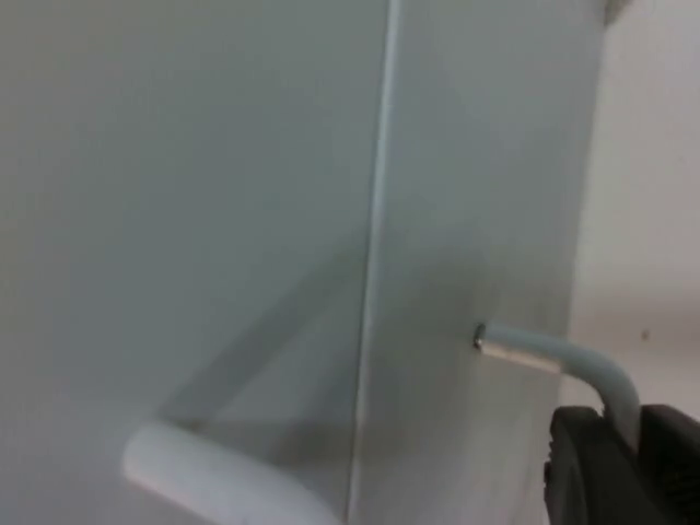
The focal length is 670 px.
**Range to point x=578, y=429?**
10.8 cm.

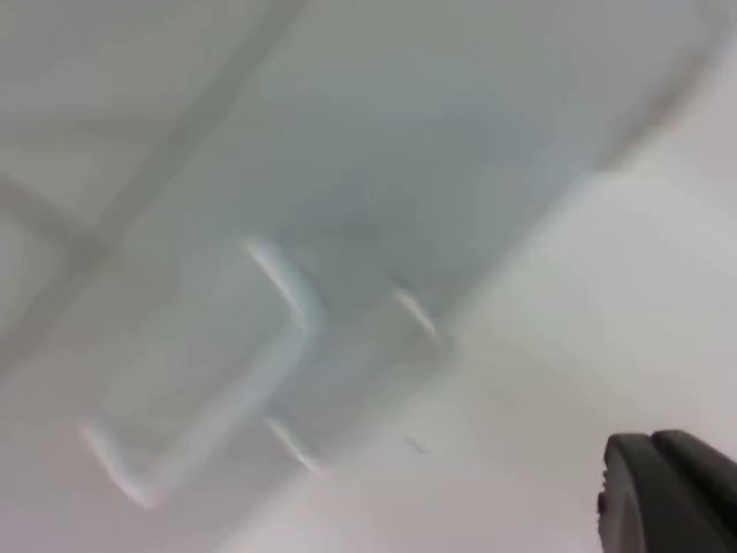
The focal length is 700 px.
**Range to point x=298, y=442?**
29.4 cm.

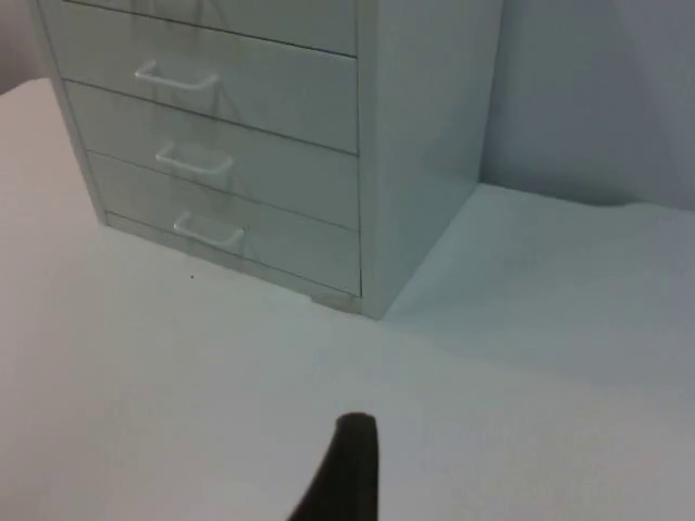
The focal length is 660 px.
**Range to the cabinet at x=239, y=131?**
54.9 cm.

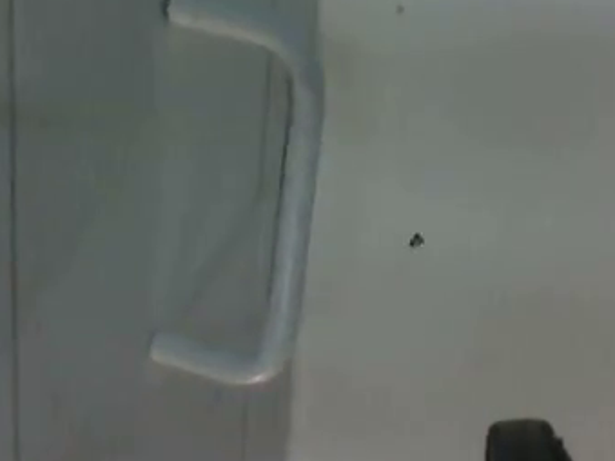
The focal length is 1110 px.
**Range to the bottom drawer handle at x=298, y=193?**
24.1 cm.

